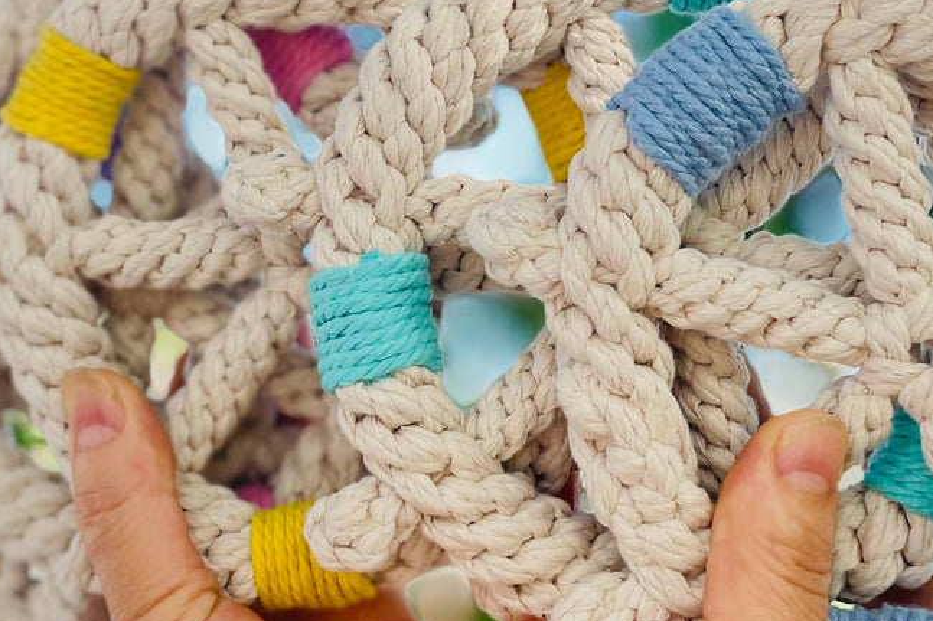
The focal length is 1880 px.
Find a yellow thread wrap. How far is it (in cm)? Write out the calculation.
Pixel: (69, 95)
Edges: (19, 77), (118, 118)
Span in the image = sqrt((118 - 19)^2 + (118 - 77)^2) = 107 px
Real span ≈ 2.3 cm
Depth = focal length * real span / span in the image = 1880 * 2.3 / 107 = 40.4 cm
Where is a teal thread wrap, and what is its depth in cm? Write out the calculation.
Pixel: (707, 98)
Edges: (648, 154), (767, 39)
Span in the image = sqrt((767 - 648)^2 + (154 - 39)^2) = 165 px
Real span ≈ 3.1 cm
Depth = focal length * real span / span in the image = 1880 * 3.1 / 165 = 35.3 cm
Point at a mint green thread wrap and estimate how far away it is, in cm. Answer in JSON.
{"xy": [914, 473], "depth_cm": 36.2}
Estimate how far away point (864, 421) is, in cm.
35.4
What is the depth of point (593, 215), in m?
0.351
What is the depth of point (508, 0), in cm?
36.4
